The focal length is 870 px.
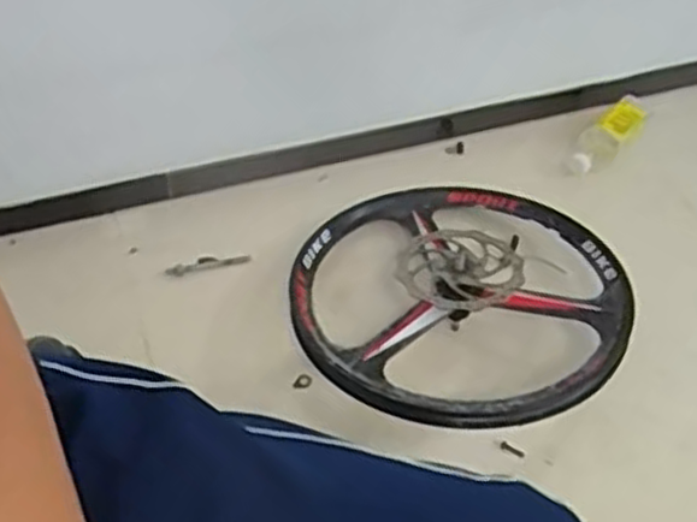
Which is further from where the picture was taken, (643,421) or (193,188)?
(193,188)

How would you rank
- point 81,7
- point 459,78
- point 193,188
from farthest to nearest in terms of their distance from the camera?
point 459,78 > point 193,188 > point 81,7

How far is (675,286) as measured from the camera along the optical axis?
1185 mm

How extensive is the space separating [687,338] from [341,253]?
470 mm

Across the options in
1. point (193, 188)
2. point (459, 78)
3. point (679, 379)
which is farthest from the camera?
point (459, 78)

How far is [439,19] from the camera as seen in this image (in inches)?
49.86

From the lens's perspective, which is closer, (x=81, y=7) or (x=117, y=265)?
(x=81, y=7)

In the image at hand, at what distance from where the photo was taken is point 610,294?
42.13 inches

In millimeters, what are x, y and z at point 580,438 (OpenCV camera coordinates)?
(274, 209, 1021)

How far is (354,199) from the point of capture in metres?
1.220

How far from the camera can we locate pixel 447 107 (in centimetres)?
130.3

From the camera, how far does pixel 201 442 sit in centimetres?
43.7

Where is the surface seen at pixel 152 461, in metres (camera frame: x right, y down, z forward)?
(-0.096, 0.098, 0.425)

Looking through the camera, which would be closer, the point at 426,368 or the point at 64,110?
the point at 64,110

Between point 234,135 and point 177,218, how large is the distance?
0.136 meters

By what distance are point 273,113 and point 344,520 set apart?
33.31 inches

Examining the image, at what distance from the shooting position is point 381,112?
1.279m

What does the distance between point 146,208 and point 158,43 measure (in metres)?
0.262

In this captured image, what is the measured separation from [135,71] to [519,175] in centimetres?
58.9

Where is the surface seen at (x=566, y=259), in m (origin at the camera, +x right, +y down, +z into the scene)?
(0.296, -0.002, 1.176)

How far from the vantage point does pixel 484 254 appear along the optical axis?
1091 millimetres

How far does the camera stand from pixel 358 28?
1.184 meters

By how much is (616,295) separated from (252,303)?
18.09 inches
